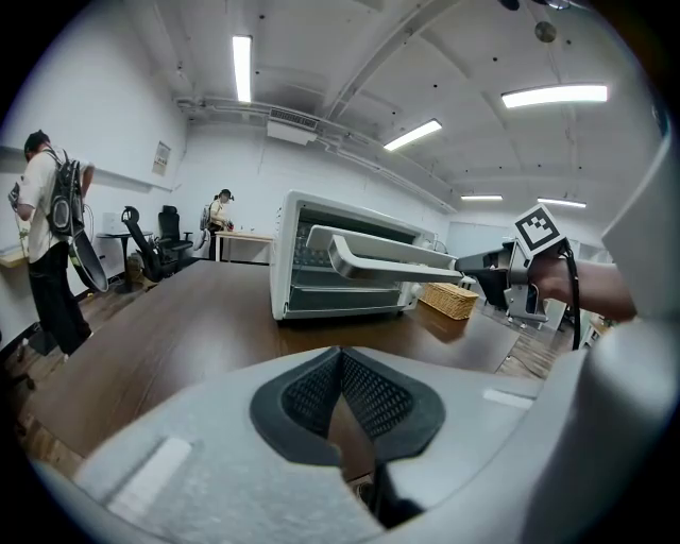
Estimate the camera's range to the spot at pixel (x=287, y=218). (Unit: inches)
About 10.4 in.
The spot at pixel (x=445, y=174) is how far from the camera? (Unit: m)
3.922 m, roughly.
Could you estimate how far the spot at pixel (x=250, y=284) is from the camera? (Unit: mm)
Roughly 508 mm from the viewpoint.
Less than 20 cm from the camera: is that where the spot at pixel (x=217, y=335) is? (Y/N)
N.
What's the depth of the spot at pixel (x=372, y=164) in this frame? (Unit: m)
The spot at pixel (x=372, y=164) sits about 3.439 m away.
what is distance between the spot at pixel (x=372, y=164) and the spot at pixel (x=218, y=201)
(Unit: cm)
approx 342.7 cm
